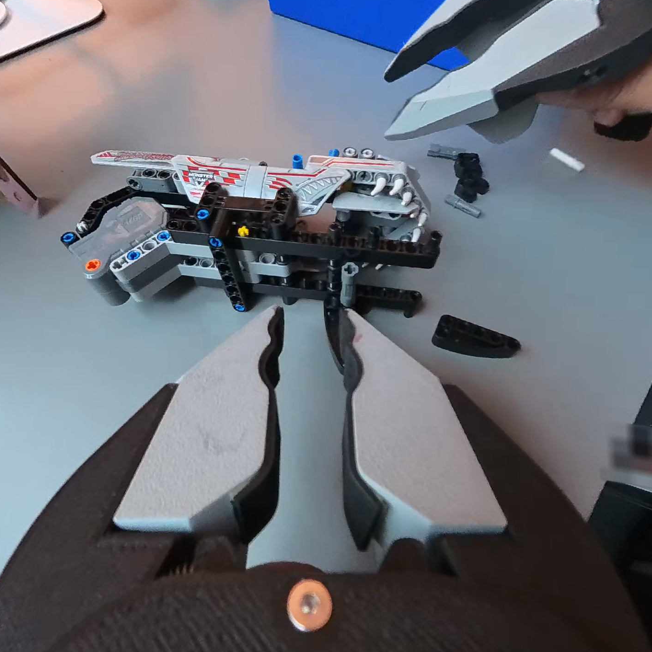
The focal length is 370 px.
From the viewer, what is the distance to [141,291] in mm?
177

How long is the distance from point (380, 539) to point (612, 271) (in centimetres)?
22.0

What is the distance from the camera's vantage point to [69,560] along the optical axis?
0.180ft

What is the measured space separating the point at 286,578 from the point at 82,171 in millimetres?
299

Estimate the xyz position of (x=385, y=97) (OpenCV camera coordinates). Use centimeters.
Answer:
(4.6, -17.8, 30.4)

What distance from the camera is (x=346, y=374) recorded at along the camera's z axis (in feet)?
0.36

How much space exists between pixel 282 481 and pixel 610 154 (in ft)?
0.99

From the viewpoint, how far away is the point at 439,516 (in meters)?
0.06

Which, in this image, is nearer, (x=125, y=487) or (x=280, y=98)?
(x=125, y=487)

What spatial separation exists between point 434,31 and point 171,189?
164mm

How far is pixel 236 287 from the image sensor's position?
0.18 meters

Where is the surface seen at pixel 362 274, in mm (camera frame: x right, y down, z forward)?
(20, -28, 213)

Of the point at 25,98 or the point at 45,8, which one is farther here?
the point at 45,8

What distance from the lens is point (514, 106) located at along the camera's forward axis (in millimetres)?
206

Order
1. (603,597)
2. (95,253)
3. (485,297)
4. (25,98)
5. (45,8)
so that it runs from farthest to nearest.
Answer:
(45,8) → (25,98) → (485,297) → (95,253) → (603,597)

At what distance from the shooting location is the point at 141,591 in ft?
0.16

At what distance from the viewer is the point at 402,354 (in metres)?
0.11

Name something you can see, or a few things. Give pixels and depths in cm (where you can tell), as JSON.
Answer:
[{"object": "model", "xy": [254, 230], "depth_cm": 16.2}, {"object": "black beam", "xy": [332, 326]}]
